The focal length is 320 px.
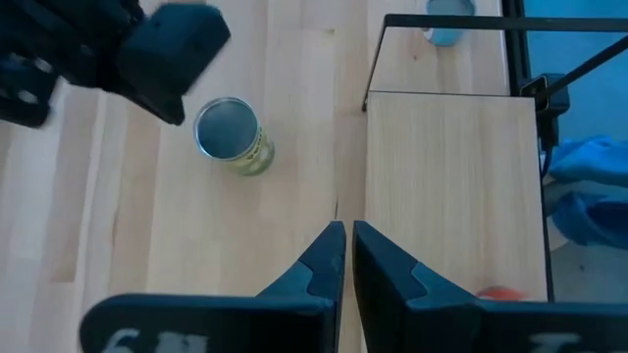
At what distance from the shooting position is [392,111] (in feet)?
1.229

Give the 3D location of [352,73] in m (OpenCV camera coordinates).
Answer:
(0.049, -0.145, 0.434)

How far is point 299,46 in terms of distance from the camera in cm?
44.3

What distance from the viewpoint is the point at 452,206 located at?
0.354m

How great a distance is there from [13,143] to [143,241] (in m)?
0.236

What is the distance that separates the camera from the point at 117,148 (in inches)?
16.84

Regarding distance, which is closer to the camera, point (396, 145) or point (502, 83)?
point (396, 145)

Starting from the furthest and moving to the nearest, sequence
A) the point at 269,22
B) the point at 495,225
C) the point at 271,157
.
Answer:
the point at 269,22 > the point at 271,157 > the point at 495,225

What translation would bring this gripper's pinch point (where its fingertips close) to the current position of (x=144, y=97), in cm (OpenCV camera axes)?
(-13.1, -7.7, 11.3)

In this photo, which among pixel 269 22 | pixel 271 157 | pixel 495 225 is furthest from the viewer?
pixel 269 22

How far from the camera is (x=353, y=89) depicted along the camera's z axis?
0.430 meters

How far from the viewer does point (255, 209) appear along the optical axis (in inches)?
16.07

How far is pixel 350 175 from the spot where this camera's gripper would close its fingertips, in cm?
30.4

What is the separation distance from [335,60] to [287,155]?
0.489ft

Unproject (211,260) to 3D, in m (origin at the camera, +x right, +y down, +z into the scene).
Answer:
(-0.133, 0.102, 0.400)

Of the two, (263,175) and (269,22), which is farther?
(269,22)

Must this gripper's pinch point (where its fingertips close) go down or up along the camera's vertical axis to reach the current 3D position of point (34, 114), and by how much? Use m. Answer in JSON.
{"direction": "up", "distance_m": 0.057}

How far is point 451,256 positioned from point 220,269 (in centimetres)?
27.5

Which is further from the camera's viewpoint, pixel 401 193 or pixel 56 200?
pixel 56 200

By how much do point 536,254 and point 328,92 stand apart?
312 mm

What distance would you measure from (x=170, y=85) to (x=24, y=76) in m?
0.075

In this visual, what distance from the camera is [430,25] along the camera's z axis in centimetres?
24.6

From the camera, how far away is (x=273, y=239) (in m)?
0.401

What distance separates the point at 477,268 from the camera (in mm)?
344

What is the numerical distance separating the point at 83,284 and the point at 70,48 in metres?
0.331

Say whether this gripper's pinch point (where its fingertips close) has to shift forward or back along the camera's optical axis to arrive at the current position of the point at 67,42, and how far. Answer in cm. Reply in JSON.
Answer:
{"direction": "forward", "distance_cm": 8.3}

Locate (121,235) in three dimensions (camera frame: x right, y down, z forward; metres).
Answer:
(-0.253, 0.073, 0.408)
